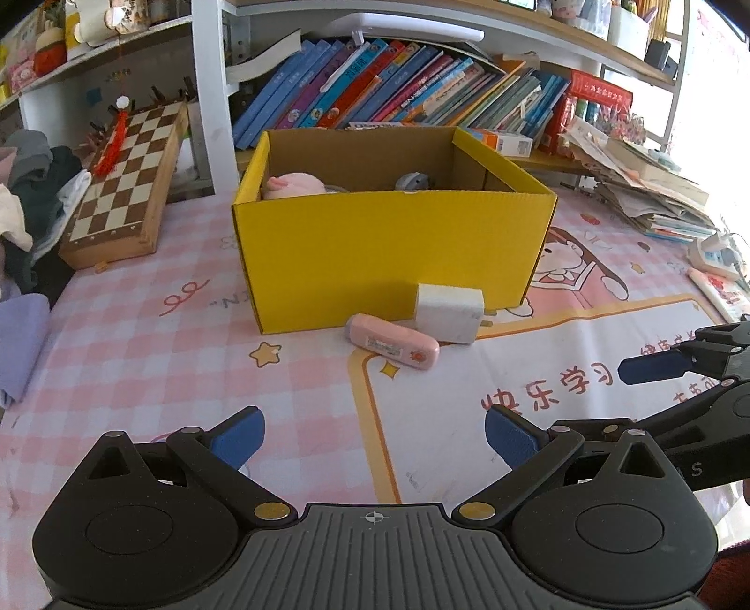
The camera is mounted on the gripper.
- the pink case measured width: 0.027 m
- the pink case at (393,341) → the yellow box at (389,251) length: 0.065 m
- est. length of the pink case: 0.074 m
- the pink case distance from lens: 0.254 m
